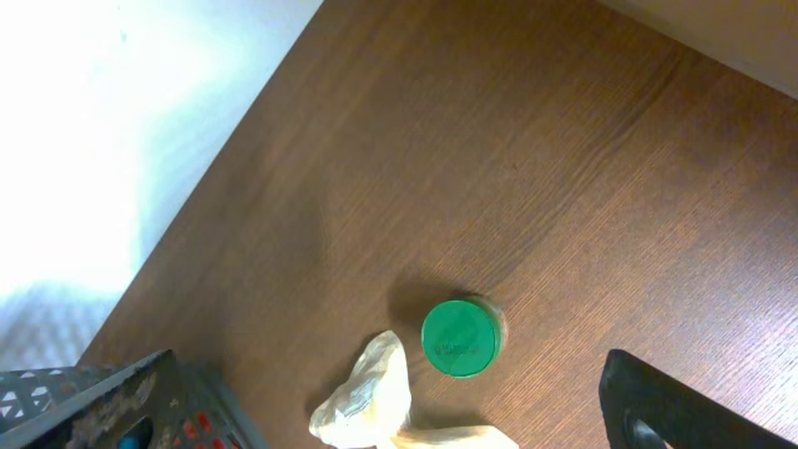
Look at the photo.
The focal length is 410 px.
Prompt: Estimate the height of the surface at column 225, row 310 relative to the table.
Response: 0.0 cm.

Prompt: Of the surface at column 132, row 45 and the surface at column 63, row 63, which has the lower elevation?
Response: The surface at column 132, row 45.

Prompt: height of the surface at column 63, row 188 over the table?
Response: 15.7 cm.

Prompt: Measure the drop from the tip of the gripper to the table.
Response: 34.1 cm.

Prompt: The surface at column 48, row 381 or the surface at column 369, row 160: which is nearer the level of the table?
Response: The surface at column 369, row 160.

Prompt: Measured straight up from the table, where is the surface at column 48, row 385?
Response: 17.4 cm.

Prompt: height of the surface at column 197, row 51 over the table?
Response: 11.2 cm.

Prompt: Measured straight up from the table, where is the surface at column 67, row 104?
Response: 19.8 cm.

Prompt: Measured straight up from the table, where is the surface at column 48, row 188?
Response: 17.1 cm.

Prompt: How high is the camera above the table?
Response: 43.3 cm.

